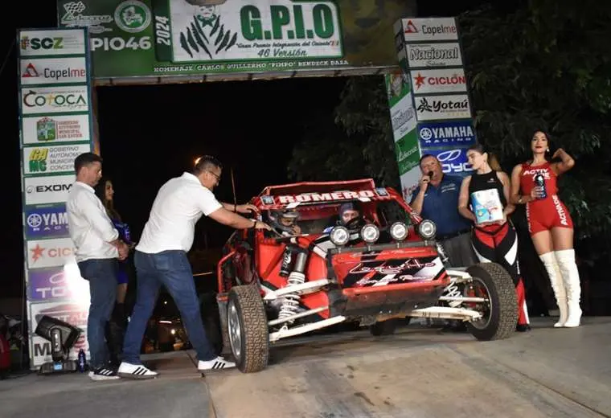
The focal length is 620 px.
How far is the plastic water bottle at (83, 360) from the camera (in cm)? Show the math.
Endpoints: (82, 348), (81, 372)
Real size: about 26.2 cm
Size in the image = sqrt((82 - 81)^2 + (372 - 348)^2) = 24 px
Depth = focal length * real size / size in the image = 620 * 26.2 / 24 = 676.8 cm
